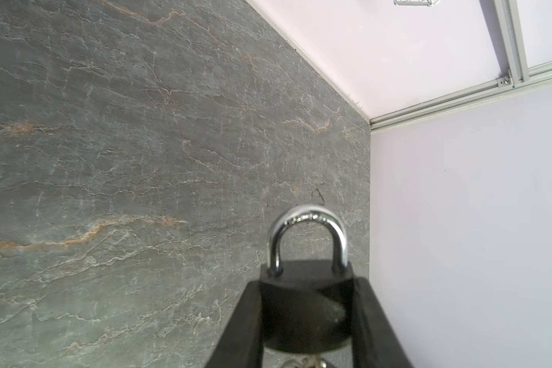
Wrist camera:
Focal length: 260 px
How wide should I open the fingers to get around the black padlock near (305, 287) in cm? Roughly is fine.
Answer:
3
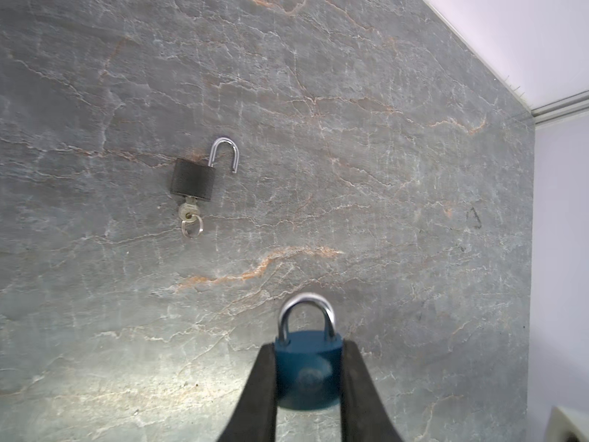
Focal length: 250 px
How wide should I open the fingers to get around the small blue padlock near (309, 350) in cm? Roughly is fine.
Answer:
2
